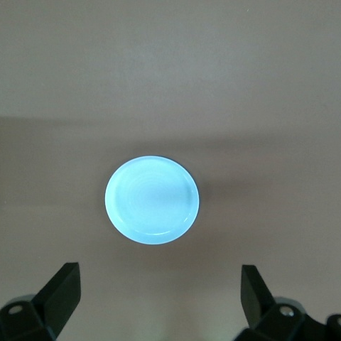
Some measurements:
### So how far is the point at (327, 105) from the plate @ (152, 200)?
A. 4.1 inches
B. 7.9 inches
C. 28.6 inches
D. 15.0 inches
D. 15.0 inches

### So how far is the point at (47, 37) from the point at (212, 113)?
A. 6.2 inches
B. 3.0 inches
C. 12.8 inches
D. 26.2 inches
C. 12.8 inches

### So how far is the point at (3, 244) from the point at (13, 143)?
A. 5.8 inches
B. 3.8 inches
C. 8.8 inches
C. 8.8 inches

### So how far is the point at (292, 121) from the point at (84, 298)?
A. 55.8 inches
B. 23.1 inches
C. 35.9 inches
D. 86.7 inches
B. 23.1 inches

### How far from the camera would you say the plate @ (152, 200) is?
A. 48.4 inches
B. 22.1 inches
B. 22.1 inches

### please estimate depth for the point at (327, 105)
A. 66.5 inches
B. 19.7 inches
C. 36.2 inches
B. 19.7 inches

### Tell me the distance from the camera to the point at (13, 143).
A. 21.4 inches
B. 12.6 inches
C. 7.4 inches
A. 21.4 inches

